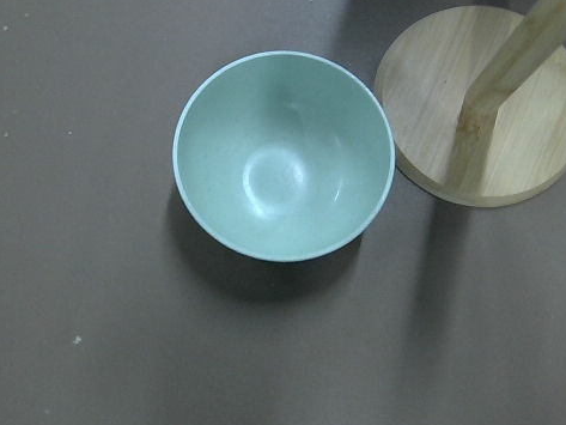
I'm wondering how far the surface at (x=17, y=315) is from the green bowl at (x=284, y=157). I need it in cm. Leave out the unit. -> 20.9
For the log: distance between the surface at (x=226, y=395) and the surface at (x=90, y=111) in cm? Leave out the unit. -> 22.1
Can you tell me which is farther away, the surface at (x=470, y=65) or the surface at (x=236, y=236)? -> surface at (x=470, y=65)
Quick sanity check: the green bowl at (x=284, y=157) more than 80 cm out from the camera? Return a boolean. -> false
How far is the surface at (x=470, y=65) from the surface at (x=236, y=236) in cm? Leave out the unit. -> 20.9
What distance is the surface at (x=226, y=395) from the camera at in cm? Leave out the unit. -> 35.5
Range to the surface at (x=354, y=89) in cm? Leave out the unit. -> 34.7
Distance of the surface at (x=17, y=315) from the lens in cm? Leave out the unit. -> 36.4
